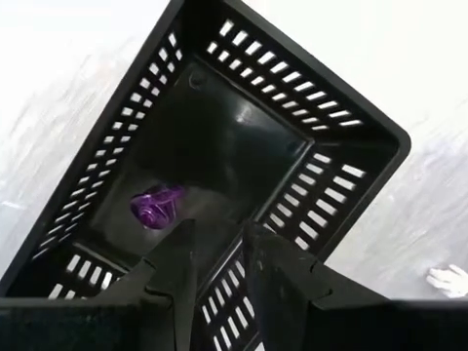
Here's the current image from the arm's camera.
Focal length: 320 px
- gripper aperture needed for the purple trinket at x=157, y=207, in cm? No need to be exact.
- 3 cm
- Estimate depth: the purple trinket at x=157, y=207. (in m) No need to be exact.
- 0.18 m
